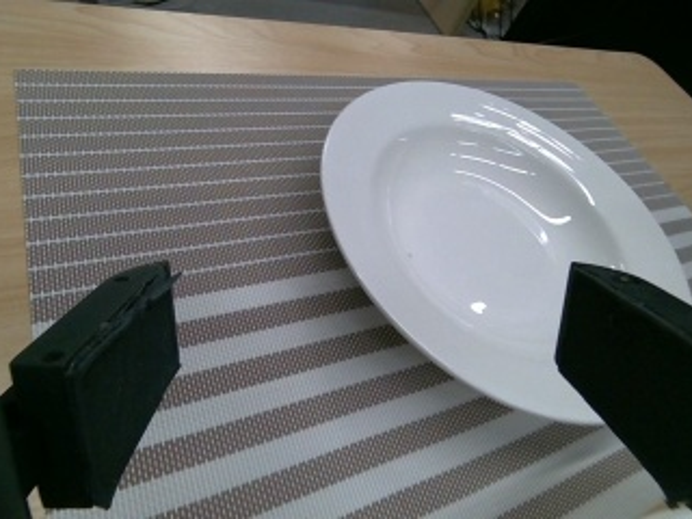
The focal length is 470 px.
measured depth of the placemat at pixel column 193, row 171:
24.1 cm
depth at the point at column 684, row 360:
7.1 cm
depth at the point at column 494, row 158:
29.9 cm
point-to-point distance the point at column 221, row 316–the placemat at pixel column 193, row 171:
8.4 cm
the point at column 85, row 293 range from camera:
18.6 cm
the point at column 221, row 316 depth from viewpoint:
20.2 cm
